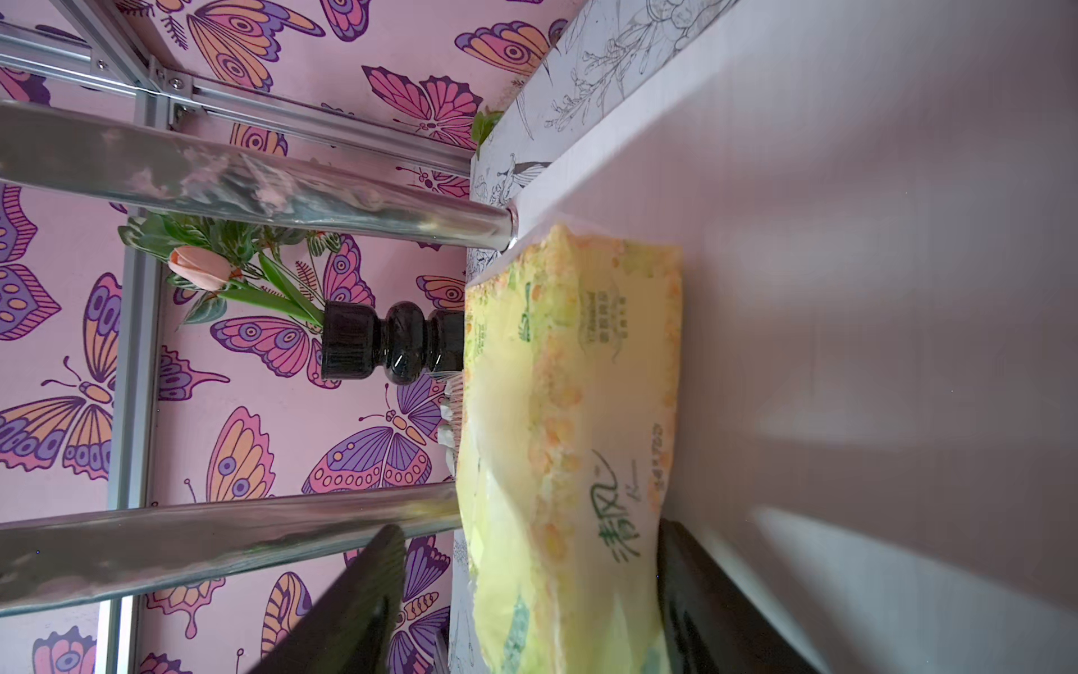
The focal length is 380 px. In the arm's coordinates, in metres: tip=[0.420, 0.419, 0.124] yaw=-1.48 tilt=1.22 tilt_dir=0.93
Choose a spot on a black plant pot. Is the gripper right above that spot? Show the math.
Black plant pot: pixel (402, 342)
Spot straight below the gripper: (665, 527)
Offset right in the image ≈ -0.397 m
Offset up in the image ≈ 0.114 m
Image right, in the arm's axes = (cos(yaw), sin(yaw)) = (cos(-1.48), sin(-1.48)) = (0.091, -0.996)
Image up, in the arm's axes = (-sin(yaw), cos(yaw)) = (0.996, 0.091)
Move = offset right · image right + offset up · image up = -0.397 · (0.091, -0.996) + 0.114 · (0.996, 0.091) = (0.077, 0.406) m
Target = tip + move = (0.420, 0.419) + (0.077, 0.406) = (0.497, 0.825) m
Distance to move = √(0.077² + 0.406²) = 0.413 m
Lined up (within 0.02 m)? 0.413 ≥ 0.02, so no
